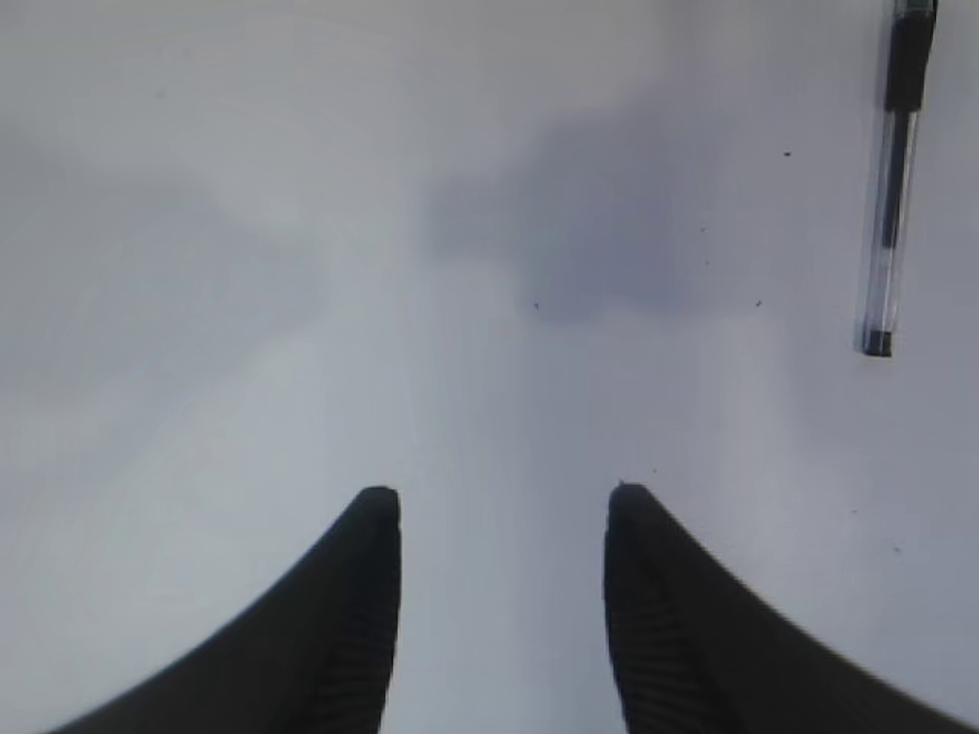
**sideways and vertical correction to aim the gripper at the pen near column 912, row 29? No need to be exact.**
right by 14 cm, up by 8 cm

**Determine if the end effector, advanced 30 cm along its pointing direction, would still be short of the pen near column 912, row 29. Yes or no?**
no

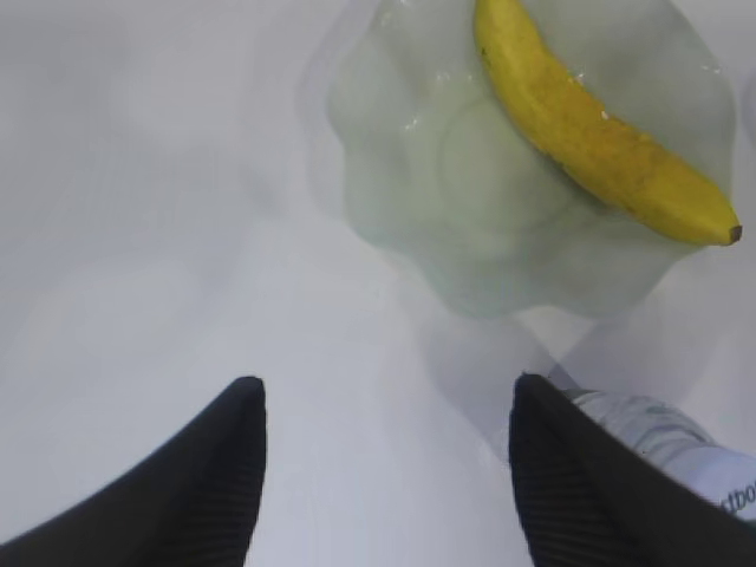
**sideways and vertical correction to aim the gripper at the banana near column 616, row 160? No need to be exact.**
right by 13 cm, up by 1 cm

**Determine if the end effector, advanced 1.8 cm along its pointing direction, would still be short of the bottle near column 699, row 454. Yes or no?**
yes

